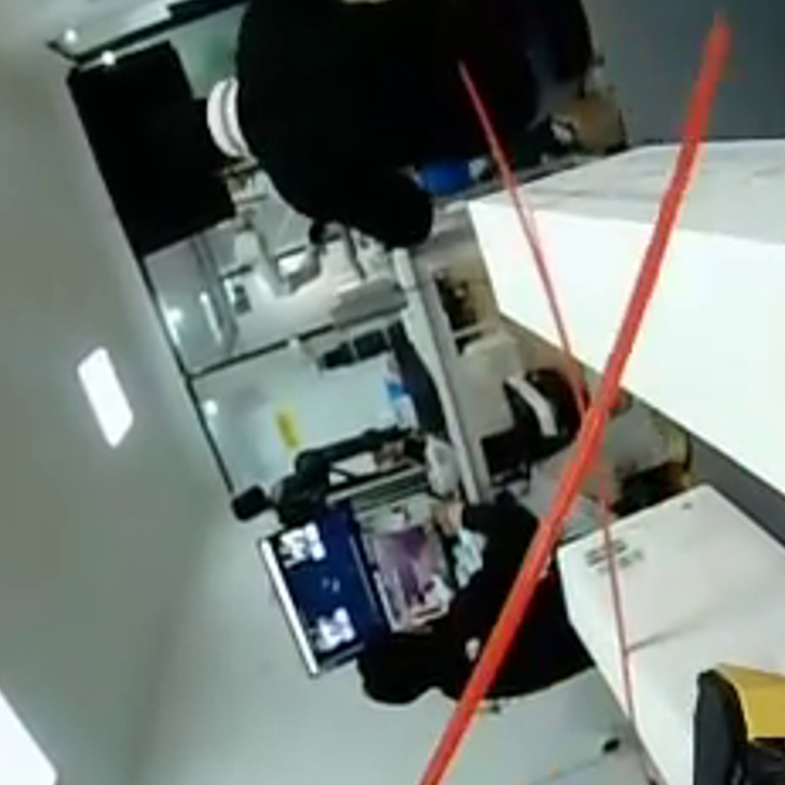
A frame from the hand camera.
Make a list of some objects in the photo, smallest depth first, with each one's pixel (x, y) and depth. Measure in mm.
- white metal frame: [426, 321], 1850 mm
- computer monitor: [331, 596], 2514 mm

